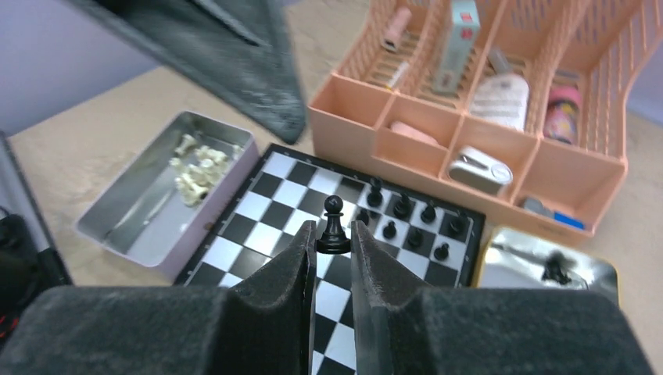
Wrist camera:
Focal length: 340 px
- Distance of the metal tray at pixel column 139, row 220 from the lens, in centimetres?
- Its depth is about 40.2 centimetres.
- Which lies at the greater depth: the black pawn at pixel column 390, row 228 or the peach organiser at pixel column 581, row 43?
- That's the peach organiser.
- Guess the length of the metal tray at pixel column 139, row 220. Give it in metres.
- Maybe 0.193 metres.
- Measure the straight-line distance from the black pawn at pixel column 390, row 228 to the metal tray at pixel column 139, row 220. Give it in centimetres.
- roughly 29.5 centimetres
